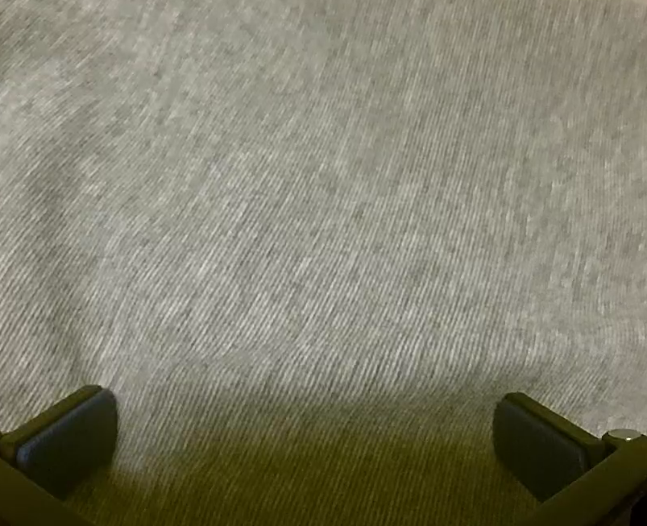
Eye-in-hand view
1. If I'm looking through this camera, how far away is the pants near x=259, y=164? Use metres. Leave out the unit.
0.161
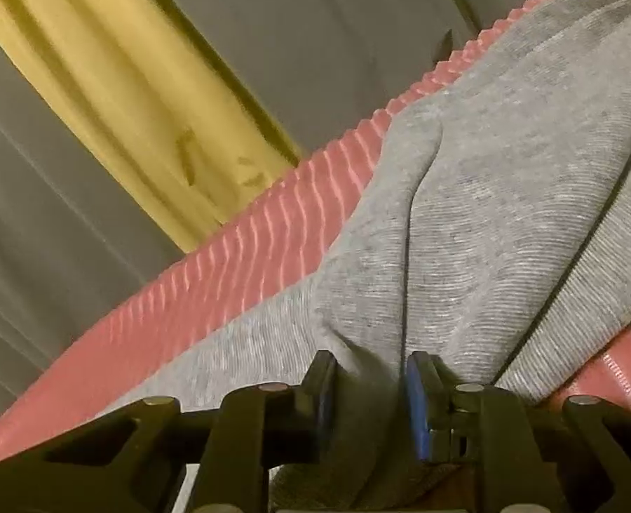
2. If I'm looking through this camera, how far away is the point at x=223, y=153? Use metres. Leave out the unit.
0.953
